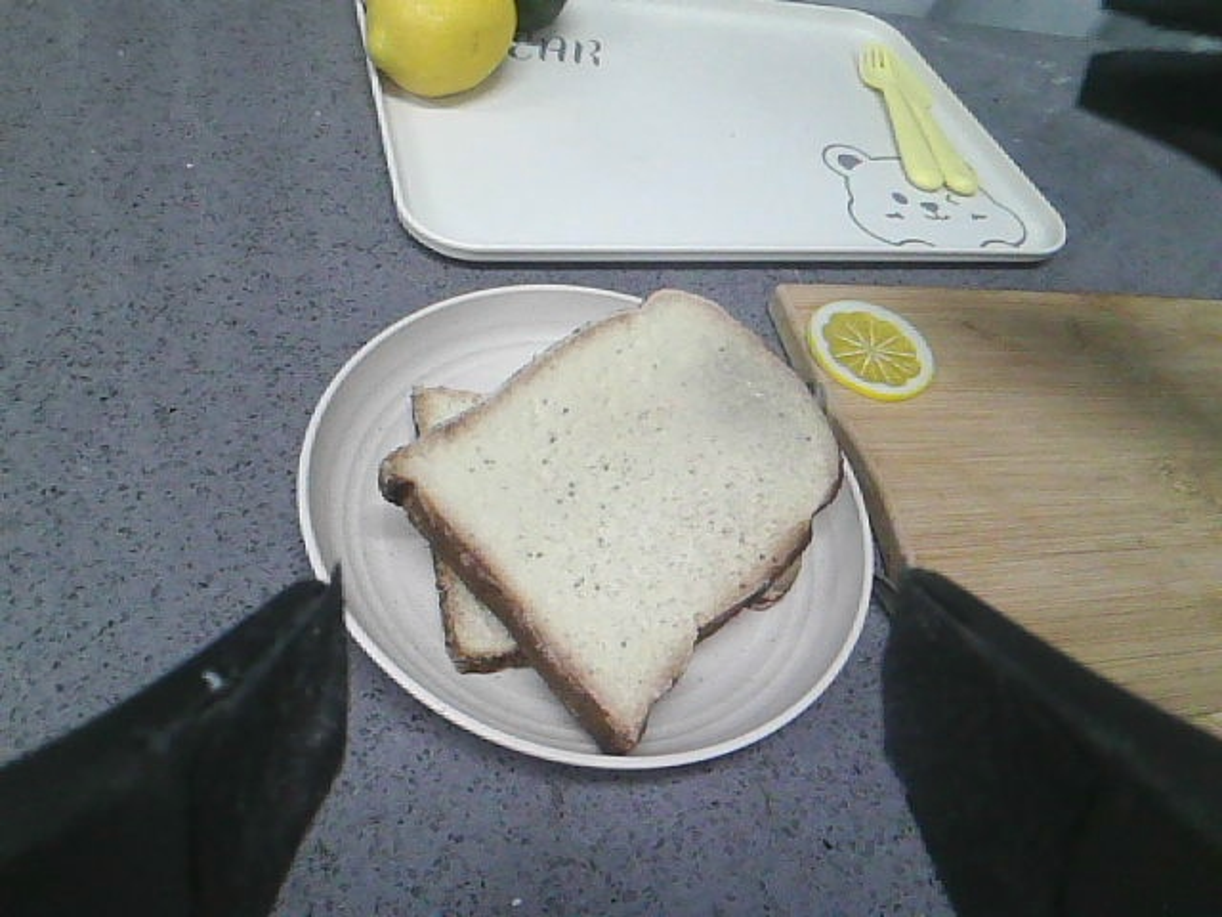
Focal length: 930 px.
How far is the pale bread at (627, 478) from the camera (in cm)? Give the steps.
Real size ~ 10.3 cm
Endpoints: (530, 365), (737, 607)
Apparent size = sqrt((737 - 530)**2 + (607 - 365)**2) = 318 px
Depth = focal length * real size / apparent size = 930 * 10.3 / 318 = 30.1 cm
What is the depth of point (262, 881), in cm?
8.5
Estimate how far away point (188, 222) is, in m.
0.40
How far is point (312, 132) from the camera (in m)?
0.46
